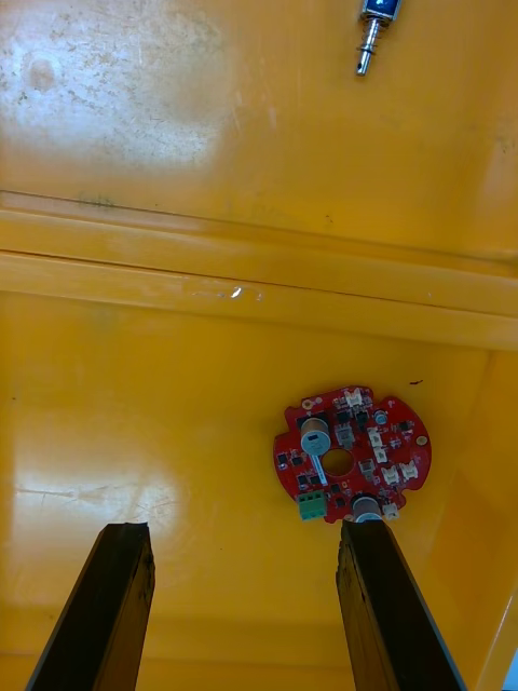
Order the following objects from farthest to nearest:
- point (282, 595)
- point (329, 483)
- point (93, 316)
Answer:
point (282, 595)
point (329, 483)
point (93, 316)

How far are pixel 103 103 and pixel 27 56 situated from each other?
38mm

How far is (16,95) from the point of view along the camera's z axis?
0.199 m

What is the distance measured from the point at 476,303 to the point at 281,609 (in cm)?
24.8

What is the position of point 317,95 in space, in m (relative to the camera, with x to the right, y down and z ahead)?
(0.034, -0.117, 0.206)

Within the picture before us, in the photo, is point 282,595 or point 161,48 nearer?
point 161,48

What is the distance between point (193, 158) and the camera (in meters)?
0.211

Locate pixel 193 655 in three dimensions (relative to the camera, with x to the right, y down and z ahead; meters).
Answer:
(-0.040, 0.231, 0.301)

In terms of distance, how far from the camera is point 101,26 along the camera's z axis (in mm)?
193

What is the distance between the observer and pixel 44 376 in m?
0.237

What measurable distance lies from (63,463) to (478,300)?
0.783 feet

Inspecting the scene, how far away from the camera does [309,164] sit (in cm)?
21.4

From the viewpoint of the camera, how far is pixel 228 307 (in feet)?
0.545

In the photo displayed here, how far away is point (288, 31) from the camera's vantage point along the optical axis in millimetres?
197

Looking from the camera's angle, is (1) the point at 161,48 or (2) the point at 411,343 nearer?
(1) the point at 161,48

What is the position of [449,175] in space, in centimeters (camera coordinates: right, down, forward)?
(10.4, -8.3, 21.9)

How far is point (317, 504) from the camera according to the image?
0.255 m

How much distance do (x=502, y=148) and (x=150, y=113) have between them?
179 mm

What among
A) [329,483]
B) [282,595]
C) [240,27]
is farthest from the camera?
[282,595]

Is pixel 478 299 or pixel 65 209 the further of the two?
pixel 65 209

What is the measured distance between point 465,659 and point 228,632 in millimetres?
152

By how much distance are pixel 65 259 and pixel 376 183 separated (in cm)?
15.6

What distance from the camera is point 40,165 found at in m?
0.208
